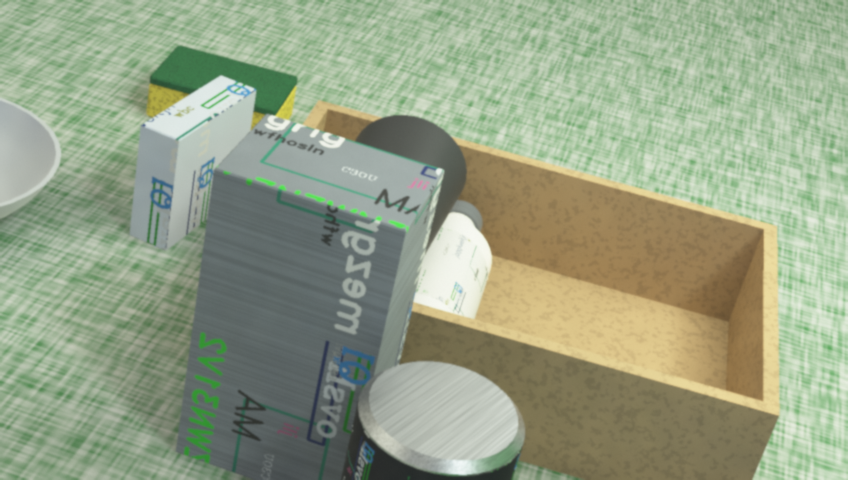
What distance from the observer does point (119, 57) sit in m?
1.075

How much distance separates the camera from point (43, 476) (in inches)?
27.26

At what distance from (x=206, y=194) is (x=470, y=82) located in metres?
0.330

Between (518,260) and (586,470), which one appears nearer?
(586,470)

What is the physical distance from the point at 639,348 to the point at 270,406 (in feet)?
0.915

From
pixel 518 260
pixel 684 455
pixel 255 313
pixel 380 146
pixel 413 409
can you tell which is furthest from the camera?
pixel 518 260

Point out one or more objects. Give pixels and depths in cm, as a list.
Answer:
- box (186, 159): 85.0 cm

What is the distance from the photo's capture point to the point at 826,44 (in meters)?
1.386

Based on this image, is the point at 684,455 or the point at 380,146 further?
the point at 380,146

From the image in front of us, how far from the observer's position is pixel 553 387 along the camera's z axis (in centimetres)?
74.4

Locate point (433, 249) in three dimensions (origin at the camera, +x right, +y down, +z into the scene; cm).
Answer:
(0.5, 0.5, 82.2)

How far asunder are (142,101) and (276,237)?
41.6cm

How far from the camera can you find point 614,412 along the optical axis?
743 mm

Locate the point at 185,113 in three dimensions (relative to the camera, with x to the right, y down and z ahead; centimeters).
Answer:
(-14.3, -7.6, 85.9)

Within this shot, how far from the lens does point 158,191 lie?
85.4cm

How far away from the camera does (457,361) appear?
0.748 m

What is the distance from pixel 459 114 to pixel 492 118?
0.026 m

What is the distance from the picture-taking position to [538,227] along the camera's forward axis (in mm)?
919
